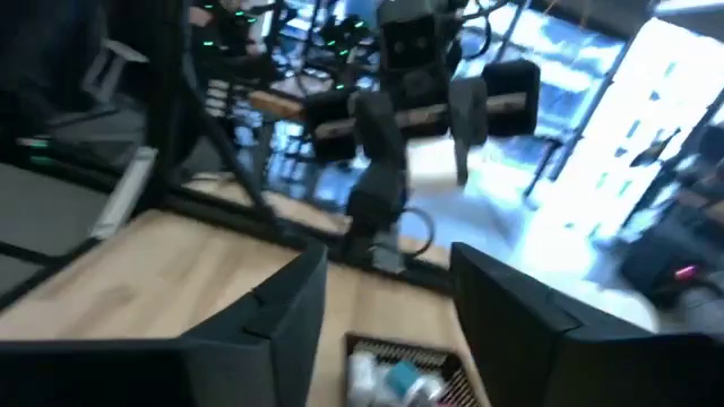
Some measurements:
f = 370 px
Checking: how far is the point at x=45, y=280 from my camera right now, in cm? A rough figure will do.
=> 43
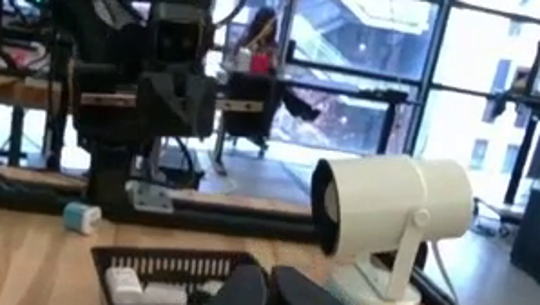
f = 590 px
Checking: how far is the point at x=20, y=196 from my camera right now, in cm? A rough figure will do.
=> 70
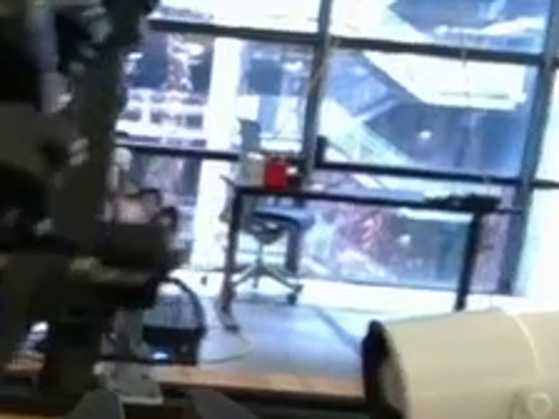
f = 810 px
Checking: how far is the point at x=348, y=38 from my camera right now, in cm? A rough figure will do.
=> 452
